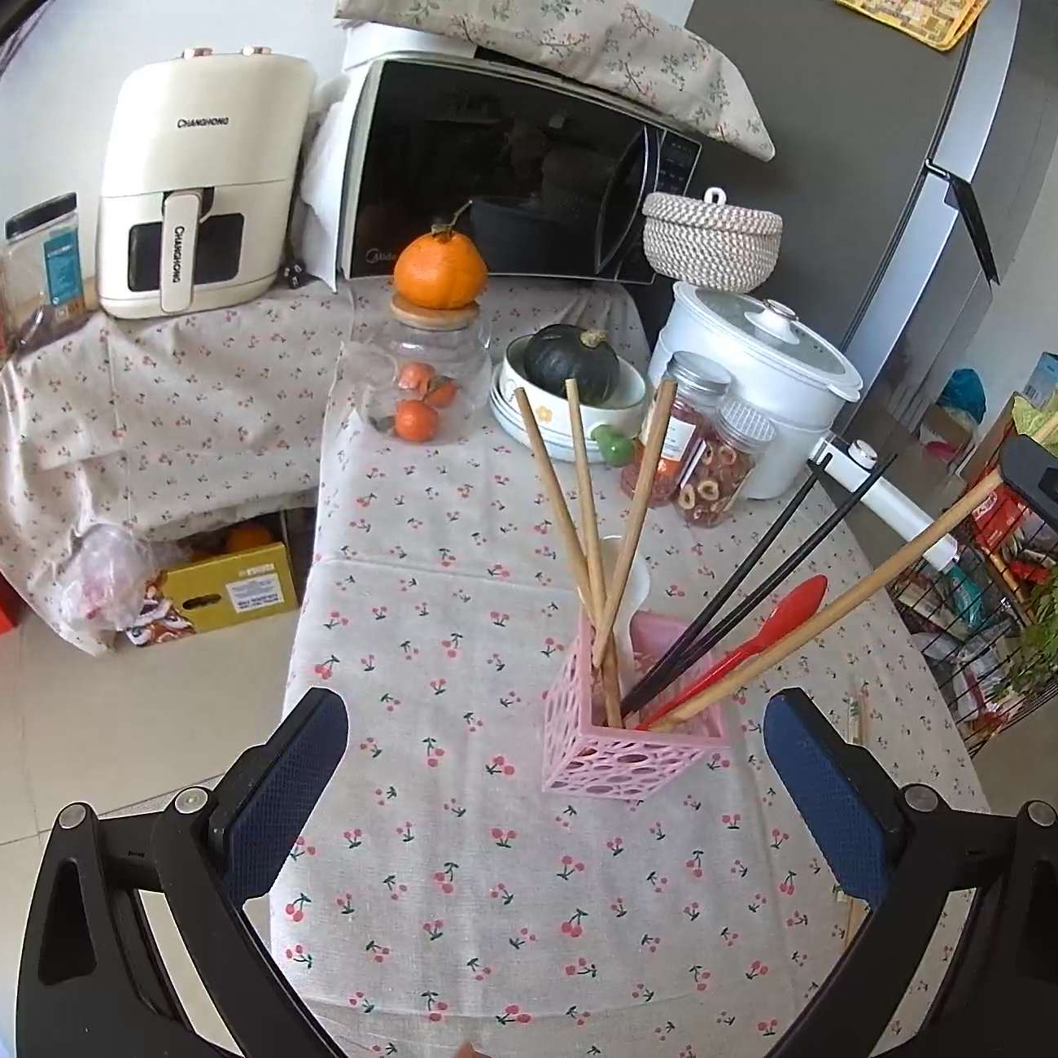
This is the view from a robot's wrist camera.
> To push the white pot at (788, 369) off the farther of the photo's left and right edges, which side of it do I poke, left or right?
right
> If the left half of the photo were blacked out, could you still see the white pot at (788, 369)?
yes
